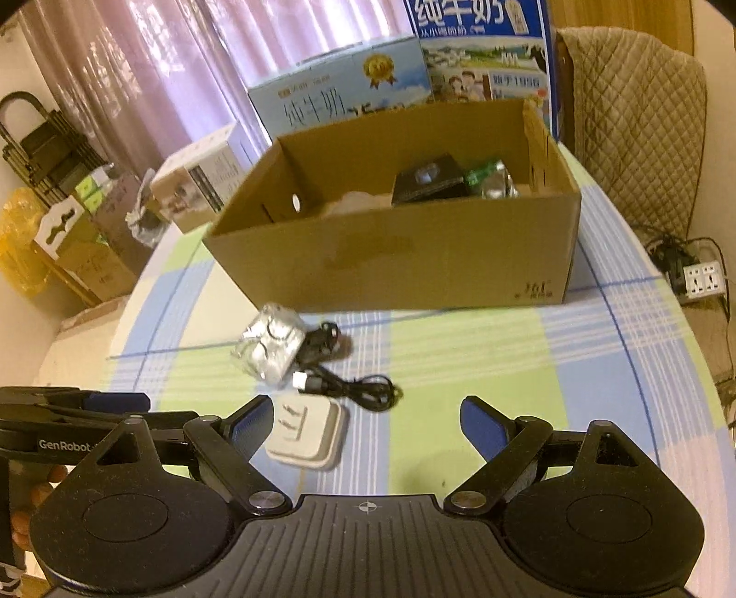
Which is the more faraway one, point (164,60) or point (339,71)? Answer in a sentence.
That would be point (164,60).
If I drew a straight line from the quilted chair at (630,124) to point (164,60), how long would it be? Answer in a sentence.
The distance is about 66.9in.
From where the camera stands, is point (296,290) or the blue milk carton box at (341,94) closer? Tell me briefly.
Going with point (296,290).
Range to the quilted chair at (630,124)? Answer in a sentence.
The depth is 17.7in.
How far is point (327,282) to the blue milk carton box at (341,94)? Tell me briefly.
About 13.0in.
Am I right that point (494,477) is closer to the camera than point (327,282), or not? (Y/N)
Y
